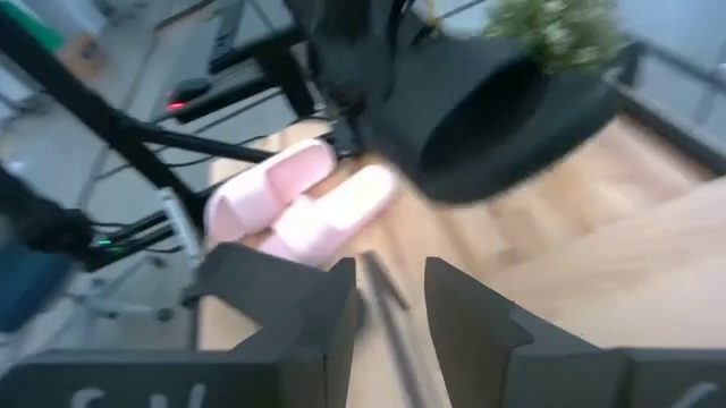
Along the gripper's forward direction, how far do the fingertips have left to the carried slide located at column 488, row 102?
116 mm
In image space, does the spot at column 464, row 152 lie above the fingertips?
yes
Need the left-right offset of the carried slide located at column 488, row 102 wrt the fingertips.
right: 61 mm
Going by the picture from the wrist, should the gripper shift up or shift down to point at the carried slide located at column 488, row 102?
up
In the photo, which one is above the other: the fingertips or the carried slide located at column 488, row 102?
the carried slide located at column 488, row 102
